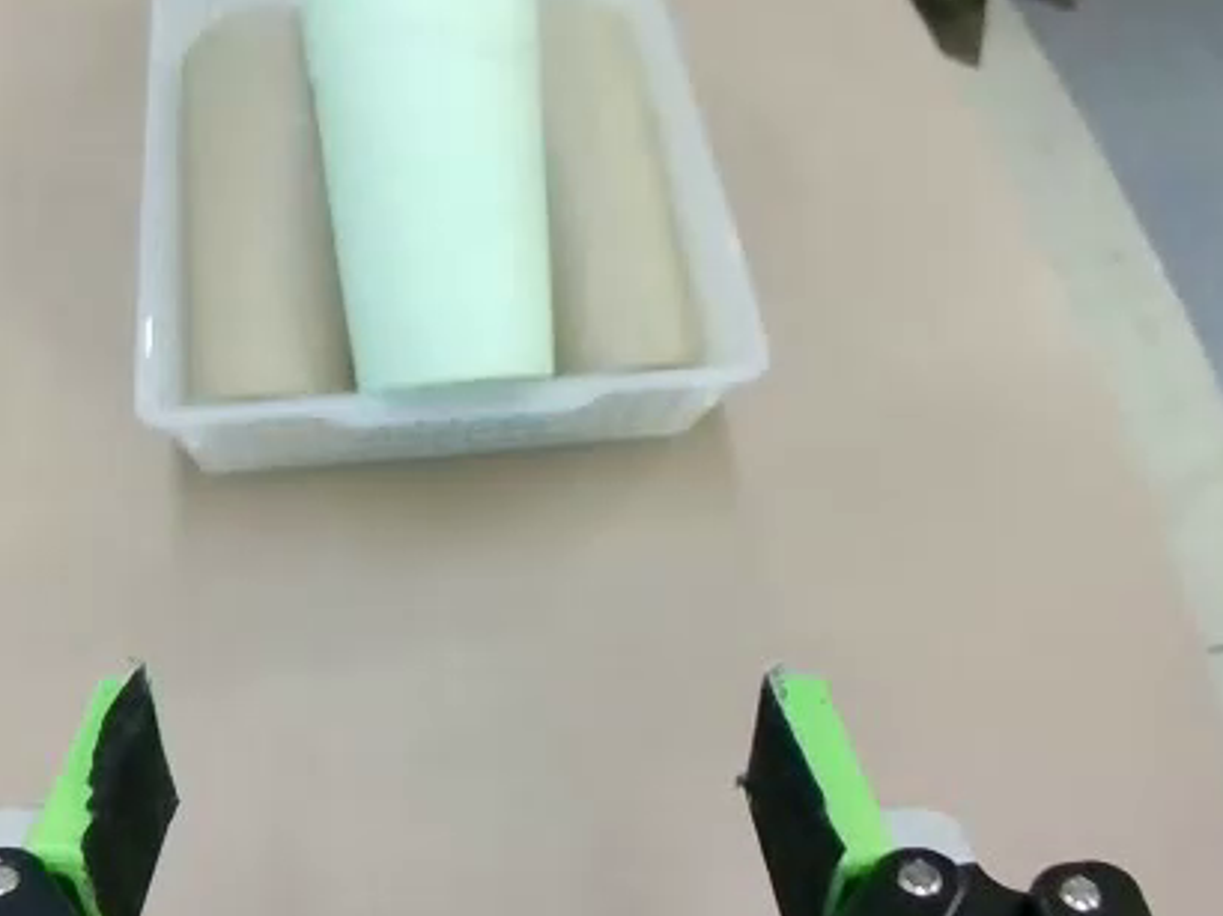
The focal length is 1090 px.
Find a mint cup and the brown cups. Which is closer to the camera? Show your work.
Mint cup: pixel (436, 138), depth ≈ 32.3 cm
Brown cups: pixel (255, 213), depth ≈ 37.0 cm
Compare the depths: 32.3 < 37.0
Answer: mint cup
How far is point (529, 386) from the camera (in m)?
0.340
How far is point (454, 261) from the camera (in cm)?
32.5
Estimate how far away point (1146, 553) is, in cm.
39.7
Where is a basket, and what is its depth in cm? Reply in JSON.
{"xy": [451, 416], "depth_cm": 34.8}
